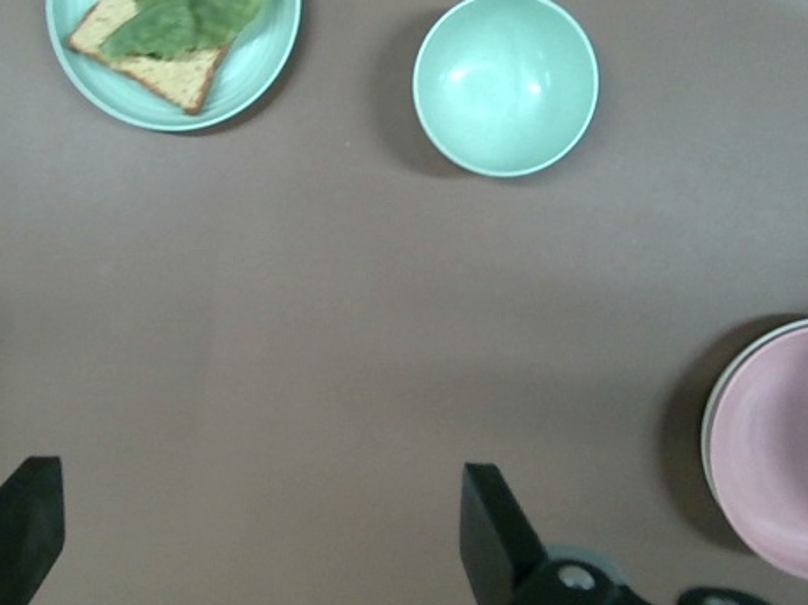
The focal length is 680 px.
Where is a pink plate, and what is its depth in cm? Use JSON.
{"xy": [782, 410], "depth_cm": 53.0}
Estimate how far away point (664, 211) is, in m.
0.548
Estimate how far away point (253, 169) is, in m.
0.557
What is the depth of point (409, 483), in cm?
56.6
